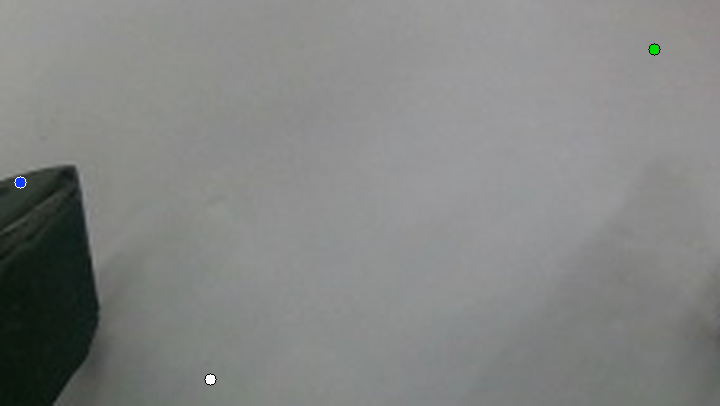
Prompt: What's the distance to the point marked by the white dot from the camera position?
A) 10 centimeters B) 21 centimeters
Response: A

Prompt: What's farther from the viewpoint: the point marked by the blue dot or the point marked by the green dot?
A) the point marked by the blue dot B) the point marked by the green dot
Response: B

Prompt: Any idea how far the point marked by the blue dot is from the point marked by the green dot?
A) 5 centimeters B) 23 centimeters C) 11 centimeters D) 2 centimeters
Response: C

